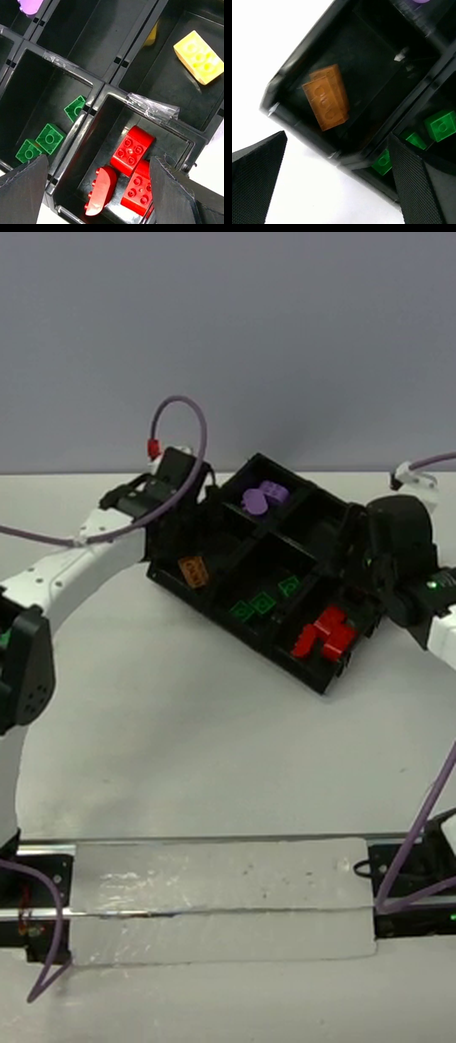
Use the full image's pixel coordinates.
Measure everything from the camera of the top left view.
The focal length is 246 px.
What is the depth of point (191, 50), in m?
0.30
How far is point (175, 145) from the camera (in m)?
0.31
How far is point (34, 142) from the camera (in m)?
0.35
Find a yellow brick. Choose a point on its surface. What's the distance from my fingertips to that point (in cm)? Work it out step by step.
Where the fingertips would meet: at (97, 162), depth ≈ 14.9 cm
Yellow brick: at (199, 57), depth ≈ 29.8 cm
Ahead = object depth − fingertip depth = 29.8 − 14.9 = 14.9 cm
Right of the fingertips ≈ 12.0 cm
Down from the fingertips ≈ -11.0 cm
Distance = √(ahead² + right² + down²) = √(14.9² + 12.0² + (-11.0)²) = 22.1 cm
